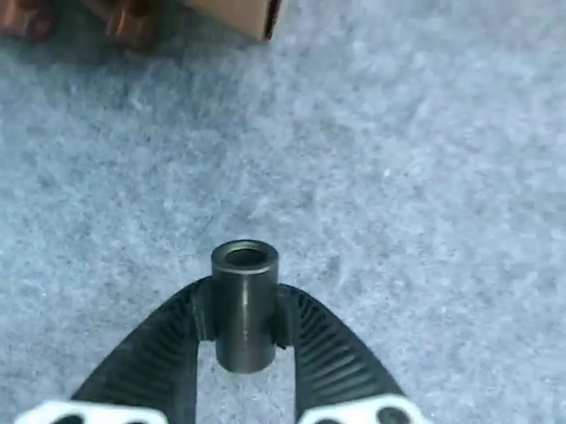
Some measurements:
How far back from the lens is the black sleeve located at <245, 305> in cm? No need to be exact.
11
How far away from the viewer does the point at <49, 271> sit in cm? No need to be exact.
15
depth from camera for the point at <161, 209>
I need it in cm. No need to be exact.
15
Tell me how far it is between the black sleeve located at <245, 305> and the point at <164, 242>. I need it in cm. No need to be exact.
5
distance from camera to the point at <184, 36> in cm? No need to be exact.
14
Between the point at <455, 396> and the point at <98, 74>, which is further from where the shot was taken?
point at <455, 396>
Could you estimate how far the point at <164, 242> is from the camera in cm? No need to be exact.
15
